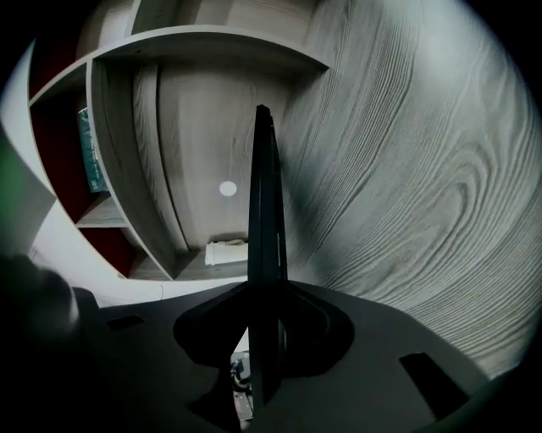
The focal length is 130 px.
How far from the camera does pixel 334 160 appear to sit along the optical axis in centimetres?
14.2

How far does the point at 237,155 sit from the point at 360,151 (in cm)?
26.7

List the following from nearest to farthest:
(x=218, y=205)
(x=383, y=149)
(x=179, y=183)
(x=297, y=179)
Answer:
(x=383, y=149) → (x=297, y=179) → (x=179, y=183) → (x=218, y=205)

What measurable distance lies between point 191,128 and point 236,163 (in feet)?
0.438

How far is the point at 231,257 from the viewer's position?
454 millimetres

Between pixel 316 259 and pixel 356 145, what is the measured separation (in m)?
0.156

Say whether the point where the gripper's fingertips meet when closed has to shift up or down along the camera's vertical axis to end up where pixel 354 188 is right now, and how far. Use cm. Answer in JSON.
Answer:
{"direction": "up", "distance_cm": 8.2}

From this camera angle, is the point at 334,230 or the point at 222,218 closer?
the point at 334,230

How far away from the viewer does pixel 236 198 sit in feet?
1.231

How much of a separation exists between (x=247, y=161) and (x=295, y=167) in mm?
145

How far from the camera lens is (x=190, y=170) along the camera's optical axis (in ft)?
0.910

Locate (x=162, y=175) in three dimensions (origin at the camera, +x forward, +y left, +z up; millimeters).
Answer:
(249, 266, 97)

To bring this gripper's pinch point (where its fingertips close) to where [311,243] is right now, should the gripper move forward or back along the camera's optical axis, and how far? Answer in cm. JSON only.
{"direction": "forward", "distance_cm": 8.2}

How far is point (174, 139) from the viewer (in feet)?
0.711

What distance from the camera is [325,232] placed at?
0.530 ft

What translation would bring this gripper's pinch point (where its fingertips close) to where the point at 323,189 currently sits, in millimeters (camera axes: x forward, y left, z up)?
(56, -77, 88)

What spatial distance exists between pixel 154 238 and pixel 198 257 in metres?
0.215

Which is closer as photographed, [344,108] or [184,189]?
[344,108]

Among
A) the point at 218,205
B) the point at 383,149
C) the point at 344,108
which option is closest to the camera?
the point at 383,149

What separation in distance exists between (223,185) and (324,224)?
0.282m

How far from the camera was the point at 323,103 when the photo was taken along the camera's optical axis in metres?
0.139

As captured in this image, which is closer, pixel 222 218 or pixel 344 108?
pixel 344 108

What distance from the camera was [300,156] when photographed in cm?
20.7

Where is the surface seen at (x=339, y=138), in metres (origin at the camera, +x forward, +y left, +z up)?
(0.130, -0.081, 0.093)

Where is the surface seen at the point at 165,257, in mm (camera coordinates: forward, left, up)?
(329, 337, -135)

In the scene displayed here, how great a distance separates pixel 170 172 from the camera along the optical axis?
0.854 ft

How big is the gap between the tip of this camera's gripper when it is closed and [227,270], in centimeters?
42.0
